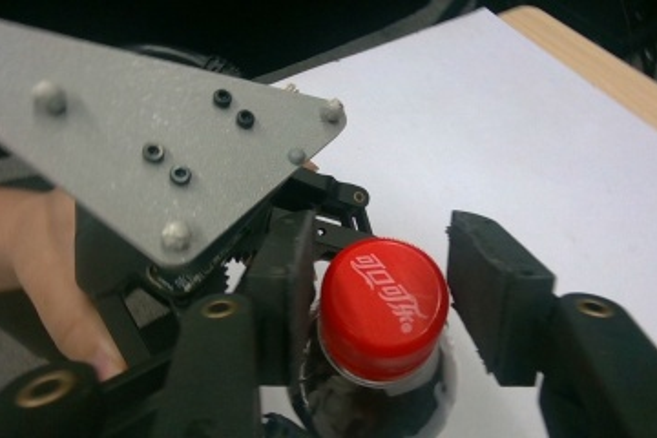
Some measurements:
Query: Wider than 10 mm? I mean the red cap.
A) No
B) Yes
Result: B
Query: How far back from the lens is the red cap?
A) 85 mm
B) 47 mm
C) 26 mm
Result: A
